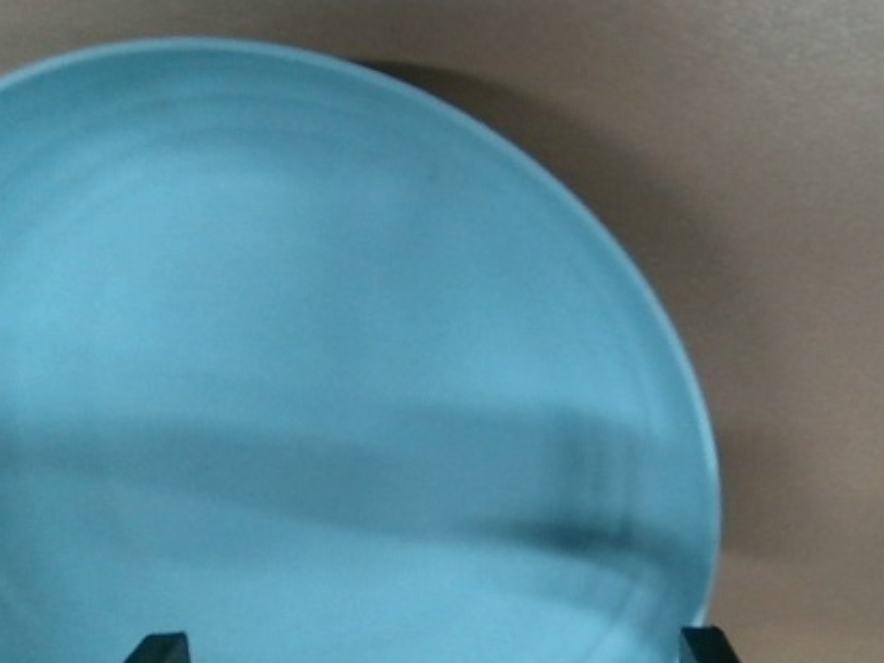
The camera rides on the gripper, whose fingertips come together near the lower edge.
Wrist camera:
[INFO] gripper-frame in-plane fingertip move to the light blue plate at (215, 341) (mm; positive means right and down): -51, -57
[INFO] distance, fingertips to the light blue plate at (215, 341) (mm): 81
